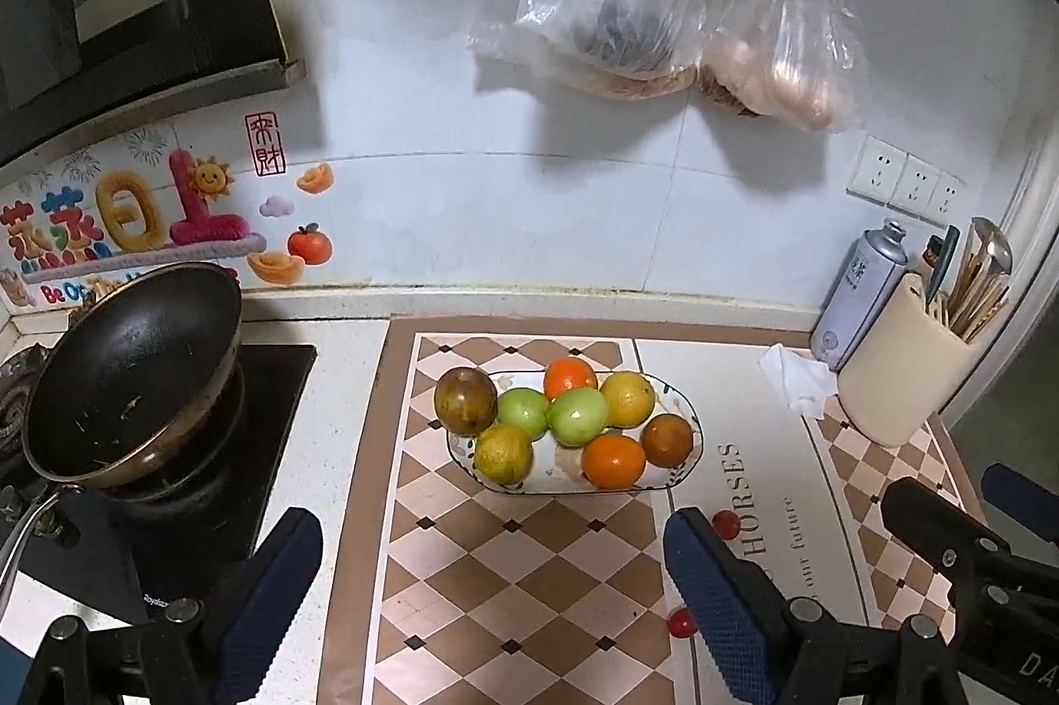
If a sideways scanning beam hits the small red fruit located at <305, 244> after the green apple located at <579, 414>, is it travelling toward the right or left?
left

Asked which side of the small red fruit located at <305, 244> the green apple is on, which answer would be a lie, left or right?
left

